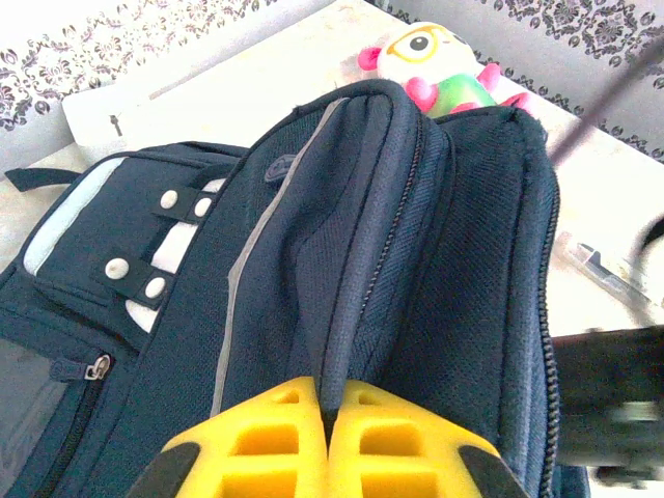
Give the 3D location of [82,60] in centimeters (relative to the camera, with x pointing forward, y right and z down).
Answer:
(41.9, -25.2, -19.9)

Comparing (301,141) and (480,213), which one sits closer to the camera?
(480,213)

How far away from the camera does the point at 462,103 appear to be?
433mm

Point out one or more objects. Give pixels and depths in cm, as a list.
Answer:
- pink-and-green plush toy (436, 62): 45.5 cm
- backpack (363, 260): 8.3 cm

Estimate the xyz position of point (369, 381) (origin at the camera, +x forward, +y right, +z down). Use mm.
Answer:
(91, 10, 29)

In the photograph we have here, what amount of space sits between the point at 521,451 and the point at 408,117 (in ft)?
0.242

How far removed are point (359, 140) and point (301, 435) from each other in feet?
0.283

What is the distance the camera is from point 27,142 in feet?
1.393

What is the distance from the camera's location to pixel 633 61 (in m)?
0.517

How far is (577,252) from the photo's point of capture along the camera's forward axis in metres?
0.422

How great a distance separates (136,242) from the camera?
282 mm

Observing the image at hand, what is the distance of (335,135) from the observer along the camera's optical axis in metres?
0.136

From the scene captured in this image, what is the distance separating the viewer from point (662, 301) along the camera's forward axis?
0.381m

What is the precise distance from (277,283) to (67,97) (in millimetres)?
429

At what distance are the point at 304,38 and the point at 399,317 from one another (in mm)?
585

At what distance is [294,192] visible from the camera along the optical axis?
13.5cm

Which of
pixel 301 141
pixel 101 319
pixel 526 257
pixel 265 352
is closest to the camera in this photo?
pixel 526 257

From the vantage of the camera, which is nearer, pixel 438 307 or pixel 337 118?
pixel 438 307
